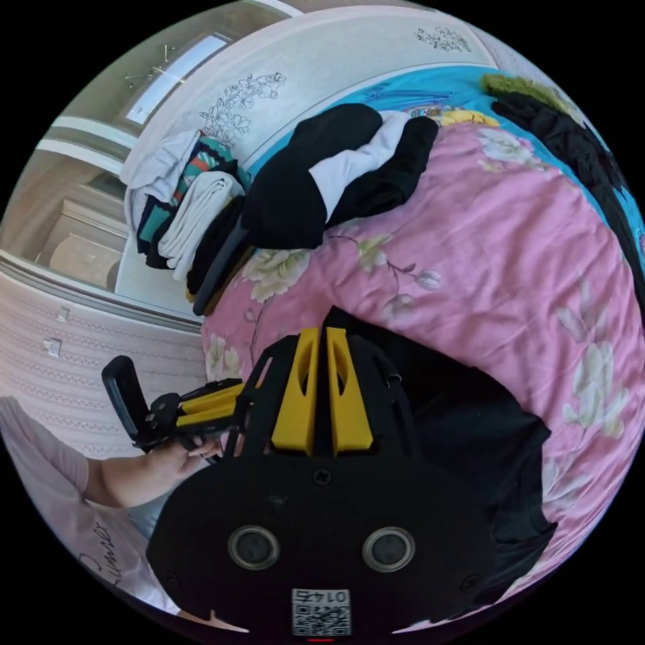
Point x=165, y=369 and point x=483, y=327: distance (mm)? Number only. 1952
What is the Euclidean distance between point x=233, y=256 and point x=431, y=230 (mm)? Number only. 362
Let me check the distance from point x=327, y=184 to point x=168, y=221. Answer in mm. Number only. 422
What is the distance between the camera and point x=232, y=336 (mm)? Number only. 314
Find out if point x=233, y=256 is farther than 200 millimetres from the camera Yes.
Let me know the depth of point x=483, y=327. Answer in mm. Number only. 121
Depth reading at point x=168, y=221 (mm)? Number only. 332
What's the range from the camera to point x=327, y=184 (mm)? Number only. 180
